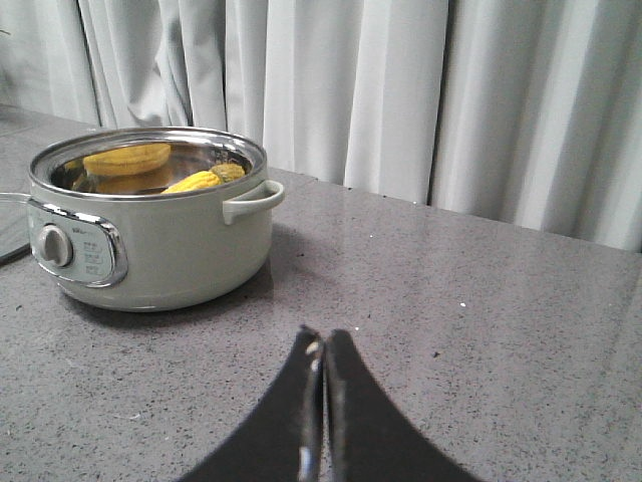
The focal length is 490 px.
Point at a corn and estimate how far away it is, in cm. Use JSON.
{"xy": [136, 160], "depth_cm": 60.6}
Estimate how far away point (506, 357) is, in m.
0.461
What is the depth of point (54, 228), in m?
0.442
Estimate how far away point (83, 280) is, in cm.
45.5
